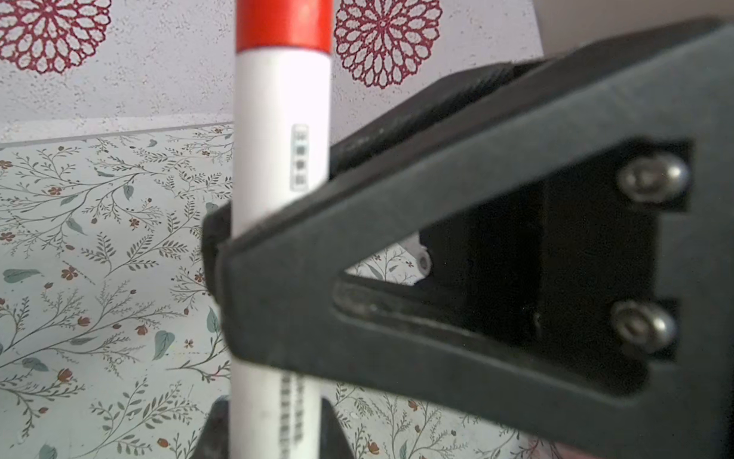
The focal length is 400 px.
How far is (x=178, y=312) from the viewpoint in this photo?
0.415m

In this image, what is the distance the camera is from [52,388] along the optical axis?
301 mm

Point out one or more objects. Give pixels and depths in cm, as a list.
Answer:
- white-and-red pen [280,148]: 5.9 cm

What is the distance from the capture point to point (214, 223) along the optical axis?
66 mm

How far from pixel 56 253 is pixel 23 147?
0.197 m

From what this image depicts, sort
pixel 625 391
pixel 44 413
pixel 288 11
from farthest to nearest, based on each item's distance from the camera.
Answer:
pixel 44 413
pixel 625 391
pixel 288 11

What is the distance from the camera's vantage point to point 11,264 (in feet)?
1.139

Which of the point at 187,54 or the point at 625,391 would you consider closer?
the point at 625,391

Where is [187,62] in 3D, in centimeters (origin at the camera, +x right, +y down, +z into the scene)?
(-32.1, -28.0, 64.6)

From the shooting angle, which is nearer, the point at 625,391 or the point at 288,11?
the point at 288,11

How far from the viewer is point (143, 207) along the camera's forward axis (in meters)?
0.492

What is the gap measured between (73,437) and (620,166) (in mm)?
384

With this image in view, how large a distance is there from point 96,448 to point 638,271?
14.63 inches

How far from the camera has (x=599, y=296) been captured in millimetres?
79

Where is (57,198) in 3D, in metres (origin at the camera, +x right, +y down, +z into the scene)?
(-0.386, -0.035, 0.429)

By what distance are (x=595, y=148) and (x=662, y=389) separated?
3.6 cm

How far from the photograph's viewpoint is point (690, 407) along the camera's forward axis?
7.6 cm

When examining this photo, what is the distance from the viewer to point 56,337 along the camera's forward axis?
12.91 inches
